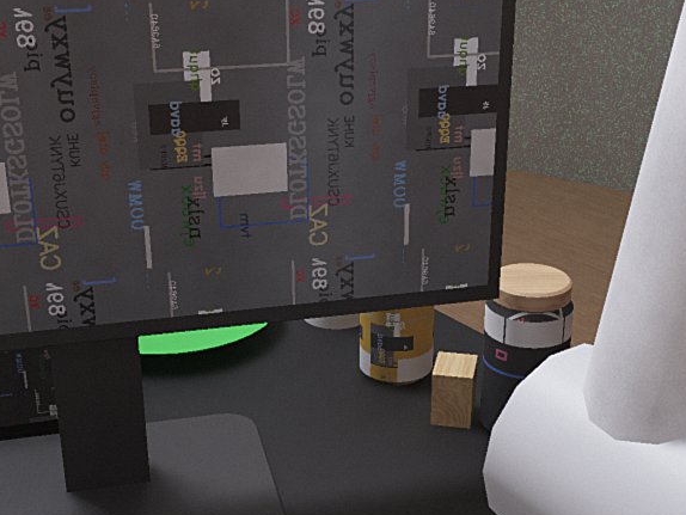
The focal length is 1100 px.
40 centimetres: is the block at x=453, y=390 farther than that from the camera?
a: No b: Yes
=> b
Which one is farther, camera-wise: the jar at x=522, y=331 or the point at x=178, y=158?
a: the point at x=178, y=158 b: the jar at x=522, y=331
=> b
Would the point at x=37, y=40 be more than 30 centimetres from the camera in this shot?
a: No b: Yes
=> b
